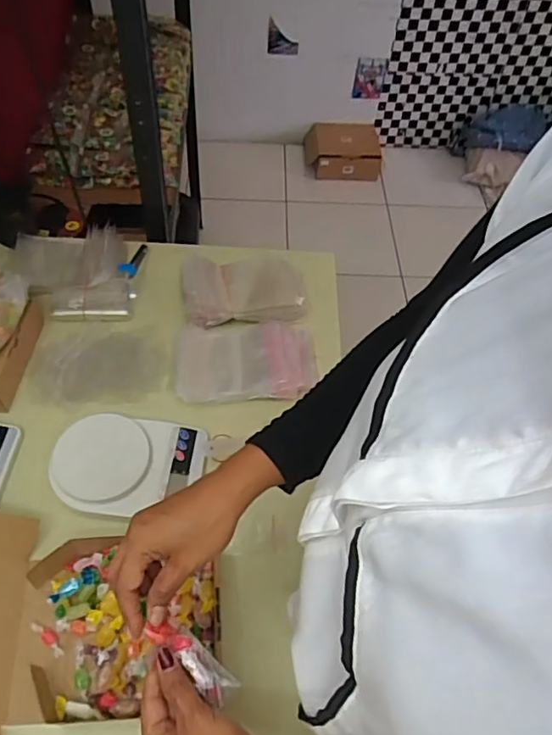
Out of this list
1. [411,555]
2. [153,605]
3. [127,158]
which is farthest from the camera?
[127,158]

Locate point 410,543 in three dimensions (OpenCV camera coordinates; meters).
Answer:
(0.064, 0.084, 0.267)

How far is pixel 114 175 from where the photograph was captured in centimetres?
110.6

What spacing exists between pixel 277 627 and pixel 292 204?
6.263ft

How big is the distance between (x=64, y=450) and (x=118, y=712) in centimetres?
28.7

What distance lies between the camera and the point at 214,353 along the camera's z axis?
75.8 cm

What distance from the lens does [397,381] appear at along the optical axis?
0.307 m

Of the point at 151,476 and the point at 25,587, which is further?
the point at 151,476

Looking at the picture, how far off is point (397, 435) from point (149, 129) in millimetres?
707

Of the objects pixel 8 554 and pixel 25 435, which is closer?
pixel 8 554

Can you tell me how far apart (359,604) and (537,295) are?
0.579ft

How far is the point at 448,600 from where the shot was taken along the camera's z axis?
9.38 inches

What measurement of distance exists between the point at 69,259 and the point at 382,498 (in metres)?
0.745

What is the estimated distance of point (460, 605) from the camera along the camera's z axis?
233 millimetres

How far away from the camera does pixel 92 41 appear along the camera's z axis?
1.329 m

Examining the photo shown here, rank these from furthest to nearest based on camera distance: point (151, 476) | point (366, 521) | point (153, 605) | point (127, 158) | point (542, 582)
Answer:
point (127, 158)
point (151, 476)
point (153, 605)
point (366, 521)
point (542, 582)

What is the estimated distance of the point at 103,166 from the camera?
3.616 ft

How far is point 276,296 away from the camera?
81.5 centimetres

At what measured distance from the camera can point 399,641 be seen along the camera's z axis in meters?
0.259

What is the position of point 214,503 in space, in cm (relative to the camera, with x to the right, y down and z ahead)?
(-4.9, 10.6, 43.0)

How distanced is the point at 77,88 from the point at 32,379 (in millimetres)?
860

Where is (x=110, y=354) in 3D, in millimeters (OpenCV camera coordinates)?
(-235, -18, 768)

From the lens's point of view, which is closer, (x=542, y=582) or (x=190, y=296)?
(x=542, y=582)
